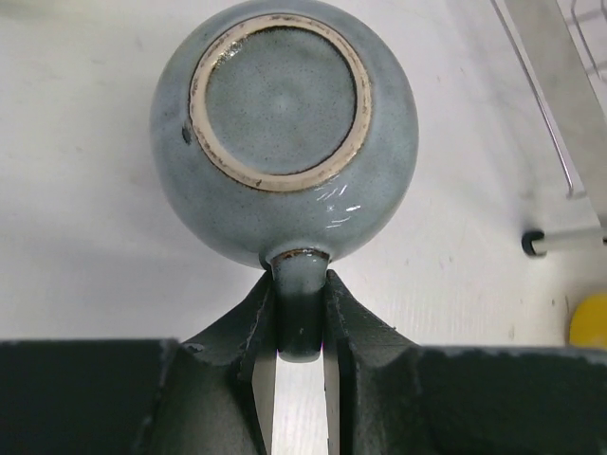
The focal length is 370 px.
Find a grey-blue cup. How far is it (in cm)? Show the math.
Position in the image: (285, 116)
Edges: (203, 24), (364, 242)
Span in the image = √((364 − 203)² + (242 − 24)²) = 271 px
True span ≈ 9.0 cm
Distance from the camera = focal length × true span / span in the image = 370 × 9.0 / 271 = 12.3 cm
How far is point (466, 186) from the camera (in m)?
0.297
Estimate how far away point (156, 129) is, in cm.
12.3
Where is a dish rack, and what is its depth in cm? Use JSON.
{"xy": [560, 80], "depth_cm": 24.7}
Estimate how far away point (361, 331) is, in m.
0.085
